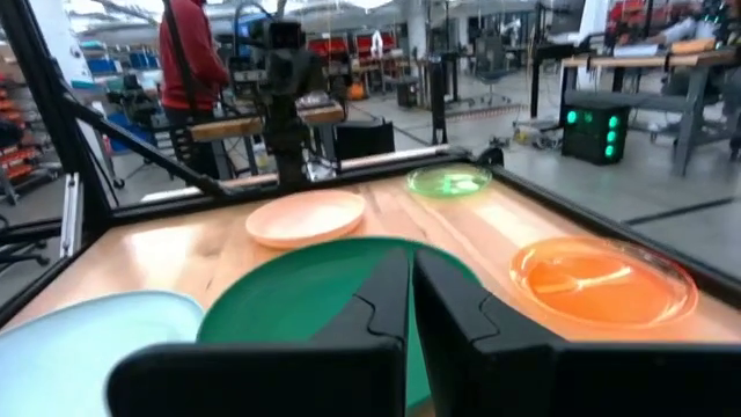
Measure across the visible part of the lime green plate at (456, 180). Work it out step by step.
Real span: about 15.6 cm
Edge pixels: (408, 185), (490, 176)
Span in pixels = sqrt((490 - 408)^2 + (185 - 176)^2) = 82 px
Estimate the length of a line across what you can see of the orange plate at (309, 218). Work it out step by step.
Real span: about 18.6 cm
Edge pixels: (249, 232), (364, 204)
Span in pixels = sqrt((364 - 249)^2 + (232 - 204)^2) = 118 px
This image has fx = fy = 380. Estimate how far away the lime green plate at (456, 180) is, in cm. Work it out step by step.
Distance from the camera = focal length * real span / span in pixels = 380 * 15.6 / 82 = 72.3 cm
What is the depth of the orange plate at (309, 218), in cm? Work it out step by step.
Distance from the camera = focal length * real span / span in pixels = 380 * 18.6 / 118 = 59.9 cm
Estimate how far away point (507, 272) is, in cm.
41.0
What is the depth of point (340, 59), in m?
0.56
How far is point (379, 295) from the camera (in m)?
0.07
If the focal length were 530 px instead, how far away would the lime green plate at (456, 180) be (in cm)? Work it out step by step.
Distance from the camera = focal length * real span / span in pixels = 530 * 15.6 / 82 = 100.8 cm
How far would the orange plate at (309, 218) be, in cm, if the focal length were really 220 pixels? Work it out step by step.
Distance from the camera = focal length * real span / span in pixels = 220 * 18.6 / 118 = 34.7 cm
